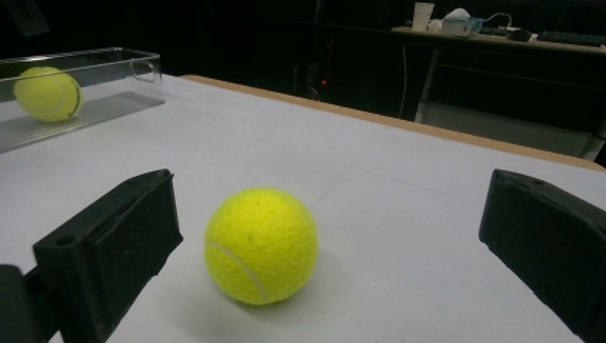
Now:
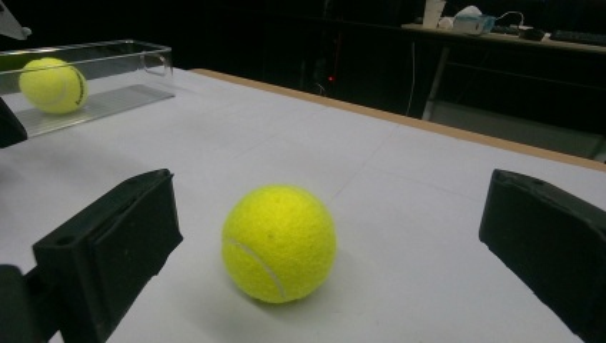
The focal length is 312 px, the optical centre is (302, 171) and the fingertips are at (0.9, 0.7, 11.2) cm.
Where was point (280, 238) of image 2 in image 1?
[259, 240]
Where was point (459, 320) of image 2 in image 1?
[447, 319]
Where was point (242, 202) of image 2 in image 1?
[223, 205]
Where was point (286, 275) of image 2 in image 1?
[266, 276]
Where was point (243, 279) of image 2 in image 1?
[225, 281]
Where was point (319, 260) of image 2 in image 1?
[299, 261]
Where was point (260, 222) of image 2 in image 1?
[240, 224]
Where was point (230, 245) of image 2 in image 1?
[212, 247]
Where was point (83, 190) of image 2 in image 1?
[71, 196]
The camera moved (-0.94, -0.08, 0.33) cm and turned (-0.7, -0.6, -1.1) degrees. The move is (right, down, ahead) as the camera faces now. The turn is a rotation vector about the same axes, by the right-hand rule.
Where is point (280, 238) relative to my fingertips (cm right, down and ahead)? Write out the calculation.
Same point in image 1: (259, 240)
Lens distortion: small
With the camera's turn undone = (259, 240) rotated by (0.7, 0.6, 1.1) degrees = (261, 235)
Shift in x = 261 - 280 = -19 px
Pixels from centre = 261 - 302 = -41 px
Depth = (focal length · move right - pixels from centre · move ahead) / shift = (312 · (-0.94) - (-41) · 0.33) / (-19) = (-293.28 - (-13.53)) / (-19) = -279.75 / (-19) = 14.7 cm
Right of the camera = (x - centre x) · depth / focal length = (280 - 302) · 14.7 / 312 = -1.0 cm
Down from the camera = (y - centre y) · depth / focal length = (238 - 171) · 14.7 / 312 = 3.2 cm
From the fingertips = (right, down, depth) - fingertips = (-1.0, 3.2, 14.7) - (0.9, 0.7, 11.2) = (-1.9, 2.5, 3.5) cm
Between the fingers? no
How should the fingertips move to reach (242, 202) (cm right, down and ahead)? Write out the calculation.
Same point in image 1: (223, 205)
Lens distortion: small
With the camera's turn undone = (223, 205) rotated by (0.7, 0.6, 1.1) degrees = (226, 200)
Shift in x = 226 - 242 = -16 px
Pixels from centre = 226 - 302 = -76 px
Depth = (focal length · move right - pixels from centre · move ahead) / shift = (312 · (-0.94) - (-76) · 0.33) / (-16) = (-293.28 - (-25.08)) / (-16) = -268.2 / (-16) = 16.8 cm
Right of the camera = (x - centre x) · depth / focal length = (242 - 302) · 16.8 / 312 = -3.2 cm
Down from the camera = (y - centre y) · depth / focal length = (202 - 171) · 16.8 / 312 = 1.7 cm
From the fingertips = (right, down, depth) - fingertips = (-3.2, 1.7, 16.8) - (0.9, 0.7, 11.2) = (-4.1, 1.0, 5.6) cm
Between the fingers? no
